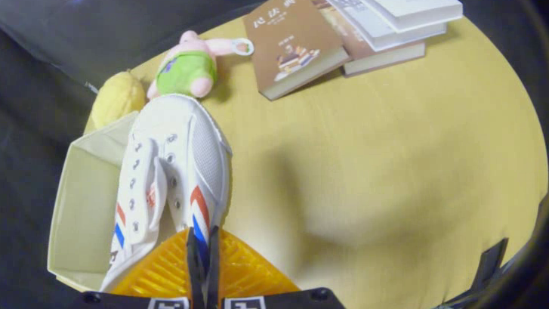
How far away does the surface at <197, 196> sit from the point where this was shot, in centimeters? 13.1 cm
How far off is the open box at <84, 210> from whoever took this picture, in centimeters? 33.2 cm
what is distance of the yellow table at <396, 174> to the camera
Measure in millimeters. 321 mm
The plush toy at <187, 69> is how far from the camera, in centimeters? 41.0 cm
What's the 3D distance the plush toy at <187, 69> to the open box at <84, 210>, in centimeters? 35.5 cm
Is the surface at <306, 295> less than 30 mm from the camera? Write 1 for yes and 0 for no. 0
